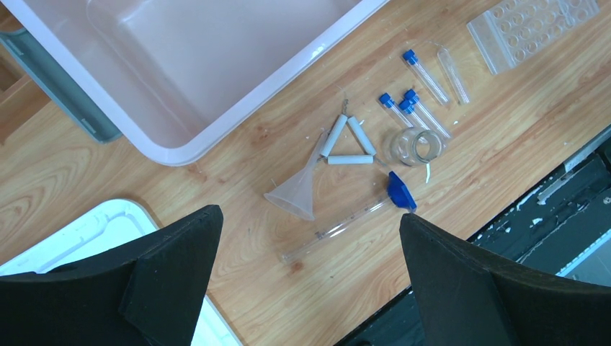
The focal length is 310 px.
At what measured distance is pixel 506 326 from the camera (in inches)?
2.64

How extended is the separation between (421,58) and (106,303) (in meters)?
0.412

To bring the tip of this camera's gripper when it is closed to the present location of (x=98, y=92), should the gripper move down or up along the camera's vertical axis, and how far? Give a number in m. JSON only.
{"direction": "up", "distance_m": 0.077}

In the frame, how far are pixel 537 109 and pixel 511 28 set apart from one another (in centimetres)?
11.6

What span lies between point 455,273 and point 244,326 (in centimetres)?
36.2

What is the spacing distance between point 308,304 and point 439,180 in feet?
0.764

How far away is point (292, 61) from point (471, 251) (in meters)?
0.183

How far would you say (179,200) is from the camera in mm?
370

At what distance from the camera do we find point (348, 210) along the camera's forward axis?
394 mm

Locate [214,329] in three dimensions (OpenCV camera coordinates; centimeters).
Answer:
(-11.9, 18.7, 37.9)

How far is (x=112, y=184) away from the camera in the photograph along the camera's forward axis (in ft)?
1.179

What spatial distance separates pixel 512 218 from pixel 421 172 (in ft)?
0.487

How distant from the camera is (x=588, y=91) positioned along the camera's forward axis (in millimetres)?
420

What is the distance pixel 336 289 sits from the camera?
0.400 meters

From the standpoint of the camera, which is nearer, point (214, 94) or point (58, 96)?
point (58, 96)

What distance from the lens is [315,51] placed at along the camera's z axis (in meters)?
0.231

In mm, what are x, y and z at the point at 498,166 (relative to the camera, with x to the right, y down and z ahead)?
(251, -13, 413)

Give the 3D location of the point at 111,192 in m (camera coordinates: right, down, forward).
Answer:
(-0.233, 0.018, 0.360)

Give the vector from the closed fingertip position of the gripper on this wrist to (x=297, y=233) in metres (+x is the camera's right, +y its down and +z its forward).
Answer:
(-0.016, 0.053, 0.240)

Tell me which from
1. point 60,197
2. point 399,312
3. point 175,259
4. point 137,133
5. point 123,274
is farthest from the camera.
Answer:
point 399,312

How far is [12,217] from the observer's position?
349mm

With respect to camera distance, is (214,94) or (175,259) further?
(214,94)

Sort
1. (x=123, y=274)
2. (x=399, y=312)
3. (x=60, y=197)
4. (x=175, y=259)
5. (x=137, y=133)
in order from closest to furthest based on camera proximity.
(x=123, y=274) → (x=175, y=259) → (x=137, y=133) → (x=60, y=197) → (x=399, y=312)

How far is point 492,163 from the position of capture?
0.412 meters

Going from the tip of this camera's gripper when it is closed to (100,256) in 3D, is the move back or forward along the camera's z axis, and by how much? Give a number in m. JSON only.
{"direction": "back", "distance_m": 0.064}

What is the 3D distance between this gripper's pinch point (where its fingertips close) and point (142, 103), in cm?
20.1

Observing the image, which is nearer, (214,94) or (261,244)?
(214,94)
